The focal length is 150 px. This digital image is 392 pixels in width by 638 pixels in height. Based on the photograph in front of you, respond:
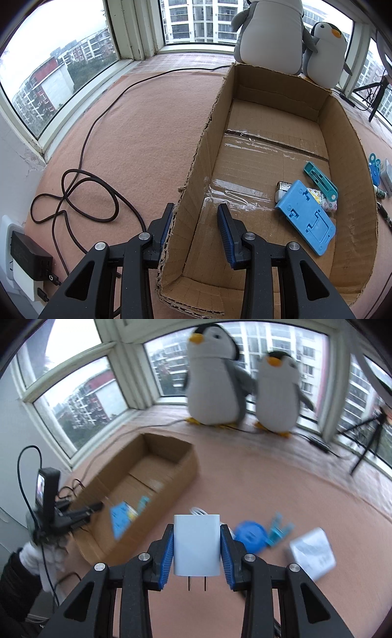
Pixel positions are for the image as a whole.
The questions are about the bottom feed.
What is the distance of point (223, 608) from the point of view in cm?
15.8

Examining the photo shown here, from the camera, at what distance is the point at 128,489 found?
0.31m

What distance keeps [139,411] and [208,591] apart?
2.326 ft

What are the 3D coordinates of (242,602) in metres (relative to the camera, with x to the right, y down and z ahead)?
(0.062, 0.154, 0.157)

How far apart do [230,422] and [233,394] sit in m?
0.08

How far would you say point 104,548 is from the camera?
0.23 metres

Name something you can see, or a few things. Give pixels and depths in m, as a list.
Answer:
- white plug-in charger (197, 545): 0.102 m

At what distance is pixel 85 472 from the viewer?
0.40 meters

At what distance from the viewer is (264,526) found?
8.50 inches

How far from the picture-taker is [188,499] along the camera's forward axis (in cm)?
27.2

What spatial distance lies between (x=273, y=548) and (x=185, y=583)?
0.14 metres

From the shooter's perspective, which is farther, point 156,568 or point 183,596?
point 183,596

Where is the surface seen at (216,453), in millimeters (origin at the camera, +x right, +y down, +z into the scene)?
(44, -80, 328)

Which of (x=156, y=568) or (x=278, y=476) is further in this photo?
(x=278, y=476)

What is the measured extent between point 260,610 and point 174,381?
67.1 cm

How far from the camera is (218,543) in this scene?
10.2cm

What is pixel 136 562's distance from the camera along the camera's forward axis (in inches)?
2.74

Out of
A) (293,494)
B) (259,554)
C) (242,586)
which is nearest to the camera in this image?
(242,586)
